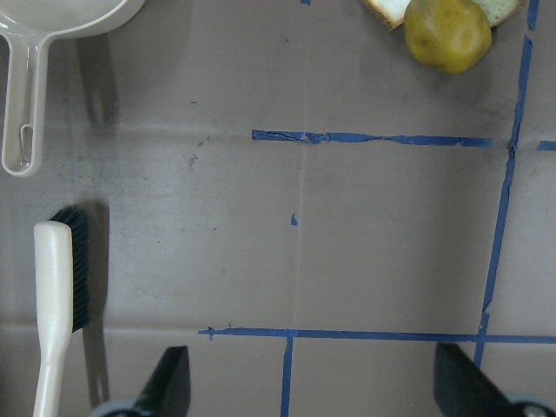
physical length of the handle near <23, 121>	5.1 inches.
range to the handle near <23, 121>	14.3 inches.
the bread slice near <497, 15> camera range	15.9 inches.
